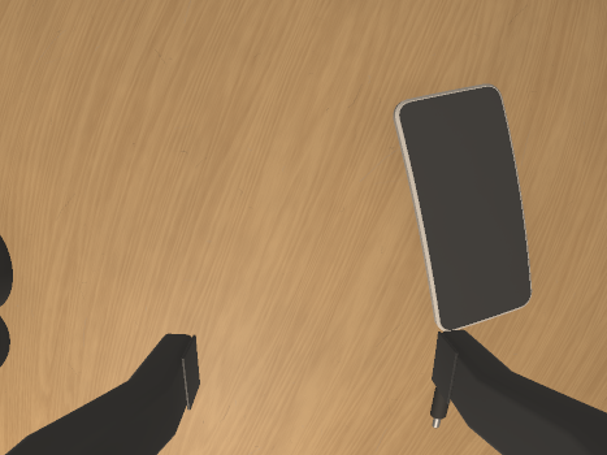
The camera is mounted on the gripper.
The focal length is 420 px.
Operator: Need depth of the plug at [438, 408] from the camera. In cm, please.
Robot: Approximately 25.2 centimeters.
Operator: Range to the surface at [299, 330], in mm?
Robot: Roughly 251 millimeters from the viewpoint.
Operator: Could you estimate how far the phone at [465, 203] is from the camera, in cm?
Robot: That's 23.0 centimeters.
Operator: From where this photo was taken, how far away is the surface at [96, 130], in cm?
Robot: Depth: 22.6 centimeters.
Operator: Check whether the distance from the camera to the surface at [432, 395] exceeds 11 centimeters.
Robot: Yes.
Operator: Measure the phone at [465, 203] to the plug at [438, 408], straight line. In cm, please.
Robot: roughly 13.7 centimeters
